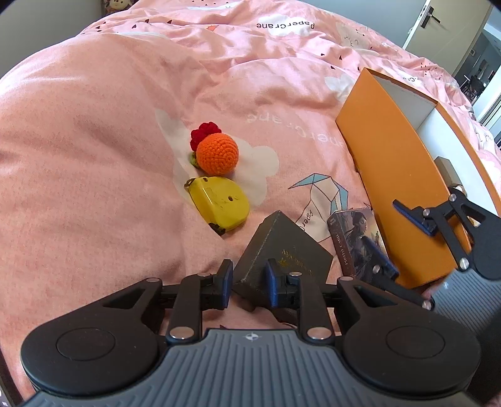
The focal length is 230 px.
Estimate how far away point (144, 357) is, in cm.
4.7
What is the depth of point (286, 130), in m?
0.29
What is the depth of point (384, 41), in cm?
81.1
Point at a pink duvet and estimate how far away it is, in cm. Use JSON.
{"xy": [100, 113], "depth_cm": 12.6}
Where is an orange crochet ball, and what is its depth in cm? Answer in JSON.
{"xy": [218, 150], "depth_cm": 21.4}
